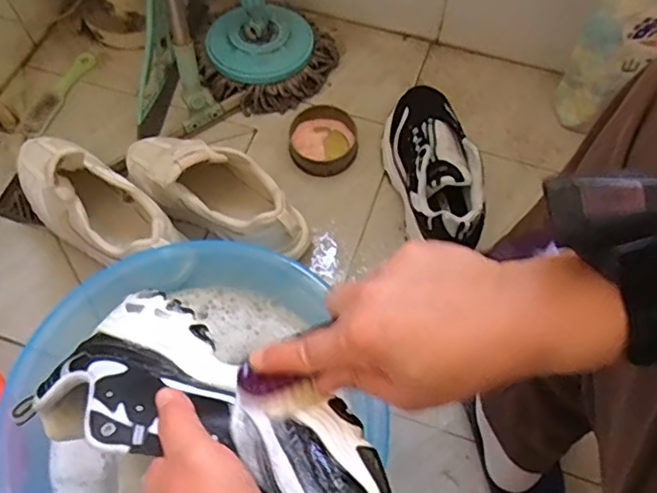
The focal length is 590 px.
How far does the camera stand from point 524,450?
0.577 m

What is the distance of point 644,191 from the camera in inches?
9.83

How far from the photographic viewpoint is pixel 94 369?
0.389m

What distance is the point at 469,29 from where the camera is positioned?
892 millimetres

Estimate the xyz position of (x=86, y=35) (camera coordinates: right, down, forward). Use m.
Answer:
(-0.392, -0.342, 0.950)

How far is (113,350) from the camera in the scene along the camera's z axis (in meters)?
0.407

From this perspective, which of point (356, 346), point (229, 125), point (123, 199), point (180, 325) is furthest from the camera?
point (229, 125)

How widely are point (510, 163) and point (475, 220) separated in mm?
215

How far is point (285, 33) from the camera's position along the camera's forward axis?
875mm

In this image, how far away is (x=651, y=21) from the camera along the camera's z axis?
0.708 m

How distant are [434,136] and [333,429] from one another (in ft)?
1.650

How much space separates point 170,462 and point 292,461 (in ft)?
0.223

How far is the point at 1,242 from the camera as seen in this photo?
2.628 ft

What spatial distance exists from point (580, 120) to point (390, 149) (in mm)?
279

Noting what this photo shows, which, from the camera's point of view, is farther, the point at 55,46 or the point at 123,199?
the point at 55,46

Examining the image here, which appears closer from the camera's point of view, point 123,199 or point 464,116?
point 123,199

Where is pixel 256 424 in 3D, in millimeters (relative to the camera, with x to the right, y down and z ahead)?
(-43, 105, 347)

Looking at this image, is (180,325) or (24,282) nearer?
(180,325)

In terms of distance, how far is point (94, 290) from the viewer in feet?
2.465

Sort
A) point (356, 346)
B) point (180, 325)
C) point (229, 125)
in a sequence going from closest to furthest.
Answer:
1. point (356, 346)
2. point (180, 325)
3. point (229, 125)

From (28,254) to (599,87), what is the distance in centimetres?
80.6

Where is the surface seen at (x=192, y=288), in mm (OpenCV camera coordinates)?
(-163, 50, 701)

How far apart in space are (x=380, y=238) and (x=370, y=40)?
351 mm
